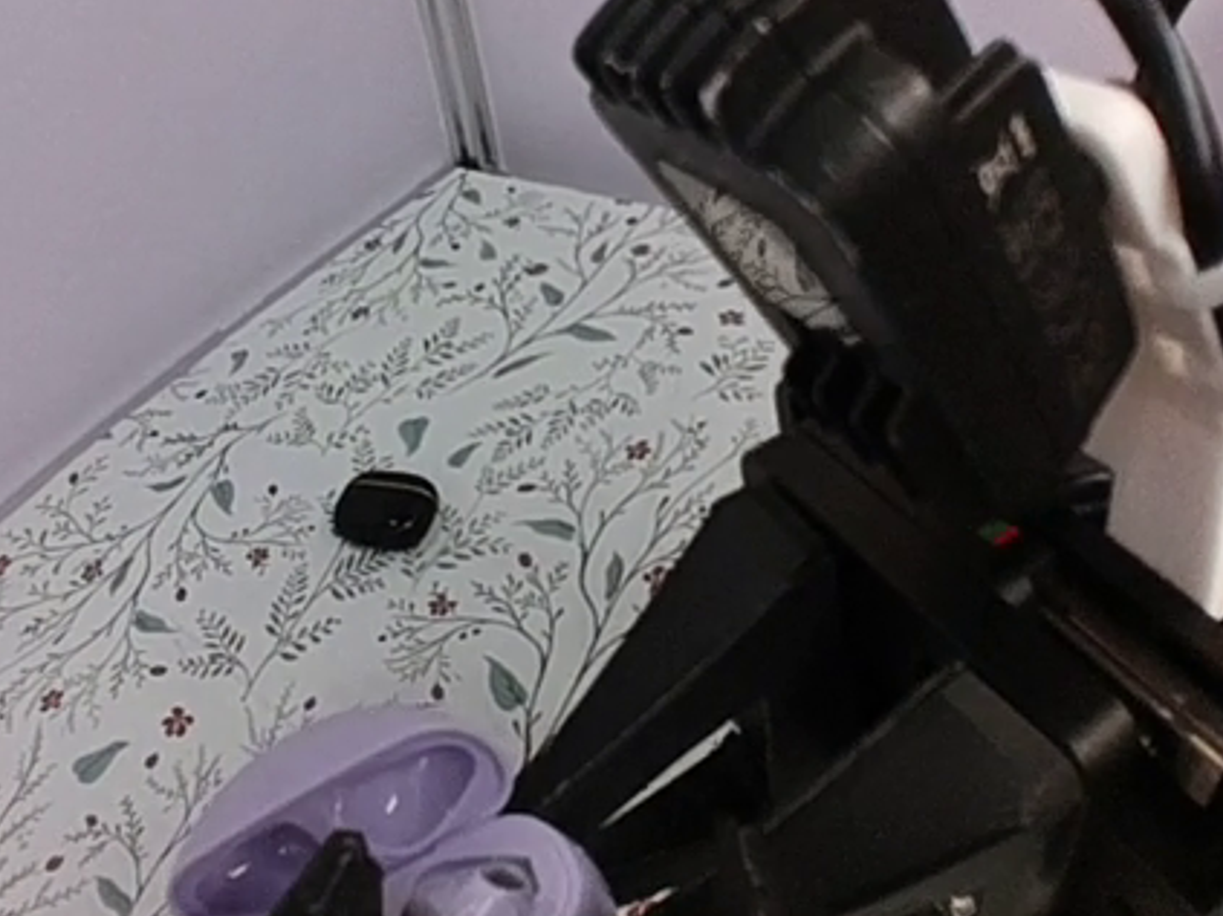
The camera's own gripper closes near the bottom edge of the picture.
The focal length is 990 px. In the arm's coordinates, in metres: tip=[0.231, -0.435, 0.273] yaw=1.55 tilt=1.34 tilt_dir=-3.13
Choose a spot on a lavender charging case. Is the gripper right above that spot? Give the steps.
Lavender charging case: at (403, 778)
Spot straight below the gripper: (561, 908)
Offset right in the picture ≈ -0.018 m
Offset up in the picture ≈ 0.015 m
Picture right, in the arm's axes = (cos(yaw), sin(yaw)) = (cos(1.55), sin(1.55)) = (0.021, 1.000)
Picture up, in the arm's axes = (-sin(yaw), cos(yaw)) = (-1.000, 0.021)
Move = offset right · picture right + offset up · picture up = -0.018 · (0.021, 1.000) + 0.015 · (-1.000, 0.021) = (-0.015, -0.018) m
New position = tip + move = (0.231, -0.435) + (-0.015, -0.018) = (0.216, -0.453) m
Length of the move = √((-0.015)² + (-0.018)²) = 0.023 m
Lined up (within 0.02 m)? 0.023 ≥ 0.02, so no
